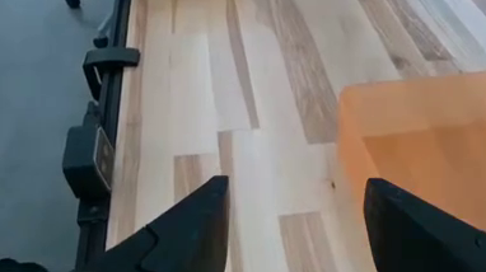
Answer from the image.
**How should I move, left or right, to get my gripper in line with the bin at <477, 168>? Reply in plain English.**
To bring the tool in line with the bin at <477, 168>, nudge it right.

**Tool tip moves 7 inches along its heading. Still short of the bin at <477, 168> afterwards?**
Yes.

